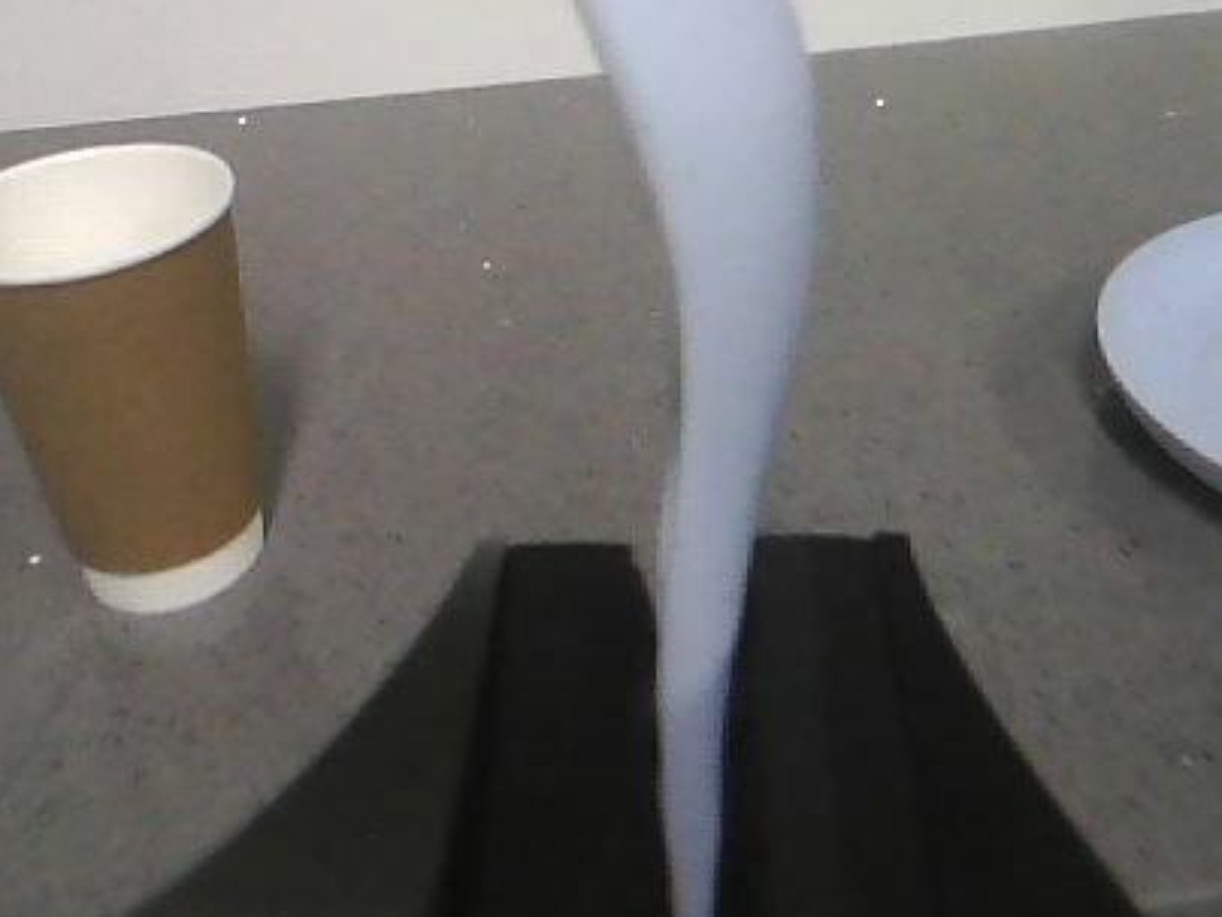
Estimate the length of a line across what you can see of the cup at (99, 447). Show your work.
Real size ≈ 14.4 cm
Opposite edges: (73, 152), (114, 607)
Size in the image = √((114 − 73)² + (607 − 152)²) = 457 px
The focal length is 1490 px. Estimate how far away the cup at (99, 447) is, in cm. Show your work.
Depth = focal length × real size ÷ size in the image = 1490 × 14.4 ÷ 457 = 46.9 cm
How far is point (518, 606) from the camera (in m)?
0.108
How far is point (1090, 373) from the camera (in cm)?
57.3
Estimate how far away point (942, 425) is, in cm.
54.9
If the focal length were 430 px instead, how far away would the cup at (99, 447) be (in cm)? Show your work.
Depth = focal length × real size ÷ size in the image = 430 × 14.4 ÷ 457 = 13.5 cm
